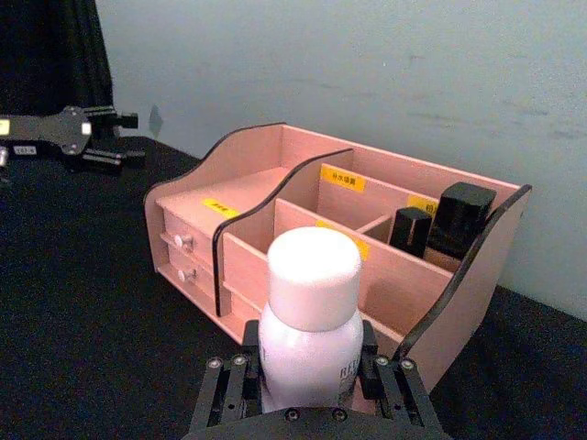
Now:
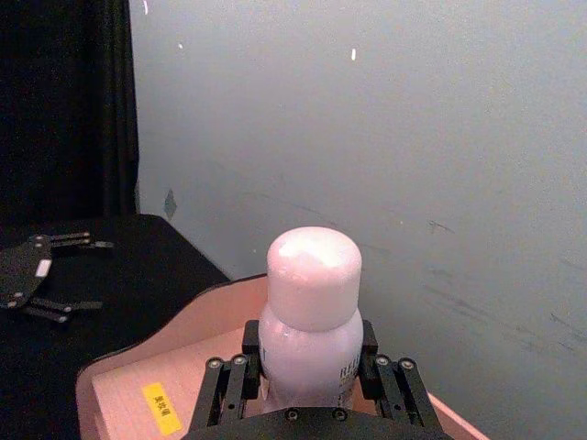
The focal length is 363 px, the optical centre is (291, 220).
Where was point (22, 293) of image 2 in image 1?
[76, 145]
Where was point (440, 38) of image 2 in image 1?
out of view
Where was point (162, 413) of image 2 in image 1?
[221, 211]
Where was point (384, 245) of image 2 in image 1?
[371, 90]
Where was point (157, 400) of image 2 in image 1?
[213, 206]
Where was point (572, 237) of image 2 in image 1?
[517, 34]
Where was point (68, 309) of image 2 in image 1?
[119, 156]
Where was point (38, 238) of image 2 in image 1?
[72, 109]
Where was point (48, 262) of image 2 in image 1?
[88, 125]
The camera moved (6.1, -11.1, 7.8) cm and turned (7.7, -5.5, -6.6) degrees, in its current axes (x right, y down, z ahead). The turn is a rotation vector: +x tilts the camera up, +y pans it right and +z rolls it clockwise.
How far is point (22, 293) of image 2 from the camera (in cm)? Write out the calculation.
In image 1: (76, 145)
Lens distortion: small
With the camera's turn undone = (76, 145) rotated by (-7.7, 5.5, 6.6) degrees = (131, 177)
Disparity in y = 177 - 293 = -116 px
Pixels from centre = 177 - 220 = -43 px
Depth = (focal length * move down - pixels from centre * move ahead) / disparity = (363 * (-11.1) - (-43) * 7.8) / (-116) = (-4029.3 - (-335.4)) / (-116) = -3693.9 / (-116) = 31.8 cm
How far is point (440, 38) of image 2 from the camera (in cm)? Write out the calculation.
In image 1: out of view, so can't triangulate
Depth ≈ 29.4 cm
